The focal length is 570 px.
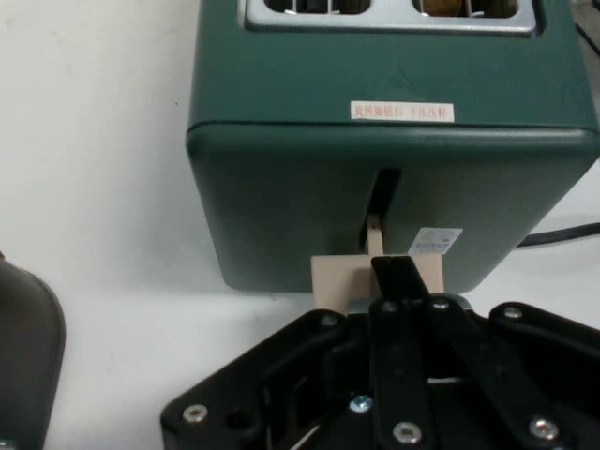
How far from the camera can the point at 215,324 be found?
31.6cm

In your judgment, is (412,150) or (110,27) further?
(110,27)

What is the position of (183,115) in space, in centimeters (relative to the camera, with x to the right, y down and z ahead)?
(-7.6, -7.1, 37.1)

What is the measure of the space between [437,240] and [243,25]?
117mm

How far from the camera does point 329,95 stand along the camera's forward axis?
0.602 feet

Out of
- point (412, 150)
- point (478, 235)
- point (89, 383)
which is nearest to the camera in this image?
point (412, 150)

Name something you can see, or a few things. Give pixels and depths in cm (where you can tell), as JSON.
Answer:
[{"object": "toaster", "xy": [394, 170], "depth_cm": 18.8}, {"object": "lever", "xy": [333, 277]}]

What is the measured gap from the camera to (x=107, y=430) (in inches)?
11.49

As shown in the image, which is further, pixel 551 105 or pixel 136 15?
pixel 136 15

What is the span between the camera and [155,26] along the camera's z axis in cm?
39.8

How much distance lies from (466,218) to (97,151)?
23.9 centimetres

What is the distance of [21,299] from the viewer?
267 mm

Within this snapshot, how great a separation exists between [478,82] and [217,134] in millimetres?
86

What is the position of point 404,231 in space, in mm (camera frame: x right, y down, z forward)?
(42, 3, 232)

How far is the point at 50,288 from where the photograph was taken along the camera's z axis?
12.55 inches

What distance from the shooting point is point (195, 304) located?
32.1 centimetres

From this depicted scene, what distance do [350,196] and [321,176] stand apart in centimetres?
1.8

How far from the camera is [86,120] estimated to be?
366 mm
